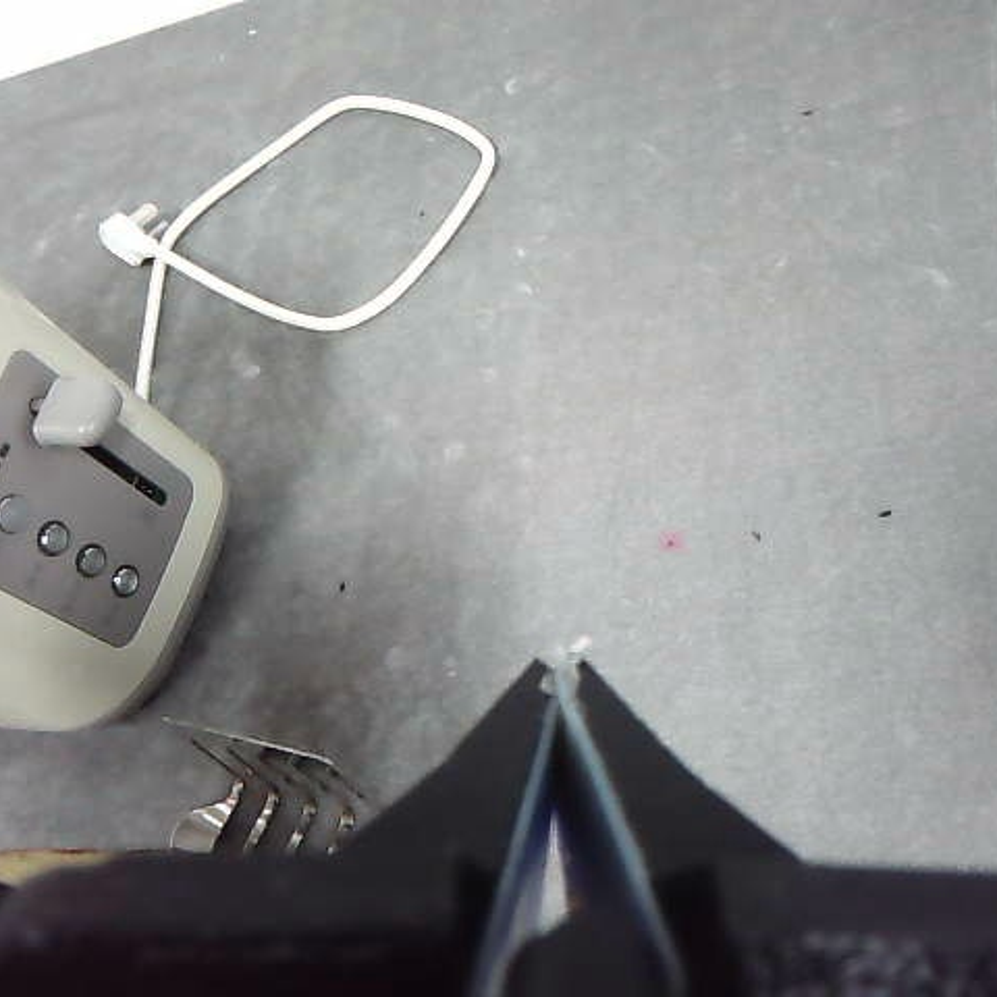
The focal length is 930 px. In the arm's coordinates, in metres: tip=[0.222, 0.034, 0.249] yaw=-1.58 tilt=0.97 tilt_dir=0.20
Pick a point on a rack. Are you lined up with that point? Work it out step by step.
Rack: at (271, 806)
Where the gripper would land if lowered vertically: (768, 926)
Error right in the picture ≈ -0.201 m
Error up in the picture ≈ 0.052 m
Picture right, in the arm's axes = (cos(yaw), sin(yaw)) = (cos(-1.58), sin(-1.58)) = (-0.009, -1.000)
Picture up, in the arm's axes = (-sin(yaw), cos(yaw)) = (1.000, -0.009)
Move = error right × picture right + error up × picture up = -0.201 × (-0.009, -1.000) + 0.052 × (1.000, -0.009) = (0.054, 0.201) m
New position = tip + move = (0.222, 0.034) + (0.054, 0.201) = (0.276, 0.235) m
Length of the move = √(0.054² + 0.201²) = 0.208 m
Lined up (within 0.02 m)? 0.208 ≥ 0.02, so no
